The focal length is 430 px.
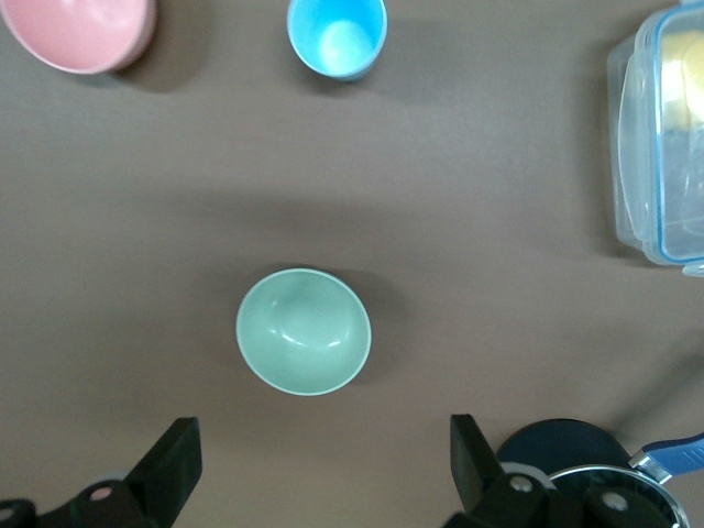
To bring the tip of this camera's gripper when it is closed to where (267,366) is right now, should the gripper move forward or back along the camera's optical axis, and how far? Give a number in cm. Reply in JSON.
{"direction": "forward", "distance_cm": 28.5}

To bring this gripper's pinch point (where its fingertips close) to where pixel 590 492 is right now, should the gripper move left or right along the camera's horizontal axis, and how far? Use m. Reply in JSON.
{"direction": "right", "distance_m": 0.067}

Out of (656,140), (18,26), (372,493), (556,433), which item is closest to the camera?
(656,140)

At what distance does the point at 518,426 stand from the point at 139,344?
1.481ft

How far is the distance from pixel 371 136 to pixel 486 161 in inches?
4.59

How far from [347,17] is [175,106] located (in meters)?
0.193

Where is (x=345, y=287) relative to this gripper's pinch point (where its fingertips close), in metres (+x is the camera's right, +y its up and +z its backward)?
(0.002, 0.037, -0.274)

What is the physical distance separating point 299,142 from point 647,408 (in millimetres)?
474

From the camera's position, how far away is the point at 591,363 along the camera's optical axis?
0.458 meters

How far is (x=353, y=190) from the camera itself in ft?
1.434

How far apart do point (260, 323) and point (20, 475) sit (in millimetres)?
418

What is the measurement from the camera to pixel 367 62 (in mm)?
345

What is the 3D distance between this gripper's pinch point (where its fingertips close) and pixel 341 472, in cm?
40.4

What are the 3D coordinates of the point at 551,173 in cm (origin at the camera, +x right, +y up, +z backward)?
(19.4, 9.1, -41.6)

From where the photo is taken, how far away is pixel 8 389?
531mm

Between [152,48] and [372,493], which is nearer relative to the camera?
[152,48]

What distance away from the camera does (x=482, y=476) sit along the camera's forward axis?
0.113m

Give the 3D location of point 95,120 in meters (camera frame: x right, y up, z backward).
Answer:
(-0.272, 0.152, -0.442)

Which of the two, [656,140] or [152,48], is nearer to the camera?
[656,140]

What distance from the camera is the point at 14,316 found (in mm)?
505

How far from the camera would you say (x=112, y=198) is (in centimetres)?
46.0

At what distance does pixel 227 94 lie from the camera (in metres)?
0.425

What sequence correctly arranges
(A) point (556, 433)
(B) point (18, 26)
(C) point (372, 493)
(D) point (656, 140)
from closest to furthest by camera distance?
(D) point (656, 140)
(B) point (18, 26)
(A) point (556, 433)
(C) point (372, 493)

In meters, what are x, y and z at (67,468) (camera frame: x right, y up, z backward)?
(-0.376, -0.265, -0.552)

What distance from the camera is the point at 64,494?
0.562 m

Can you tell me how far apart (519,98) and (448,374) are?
0.969 feet

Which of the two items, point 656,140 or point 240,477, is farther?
point 240,477
